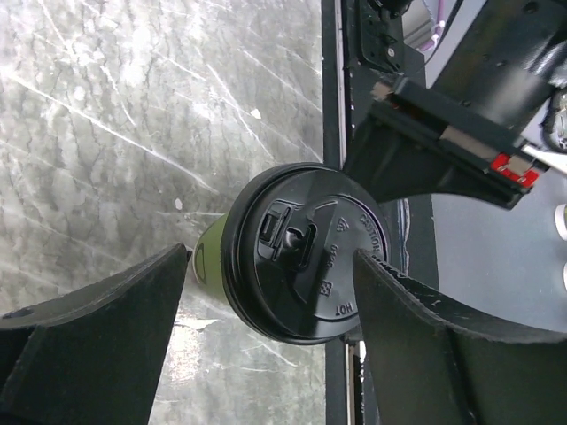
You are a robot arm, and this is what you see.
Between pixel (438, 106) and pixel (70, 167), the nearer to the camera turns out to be pixel (438, 106).
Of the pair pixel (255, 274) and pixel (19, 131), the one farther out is pixel (19, 131).
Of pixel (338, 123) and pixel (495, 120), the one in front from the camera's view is pixel (495, 120).
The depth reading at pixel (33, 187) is 211 mm.
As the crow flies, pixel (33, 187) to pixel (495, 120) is 269 mm.
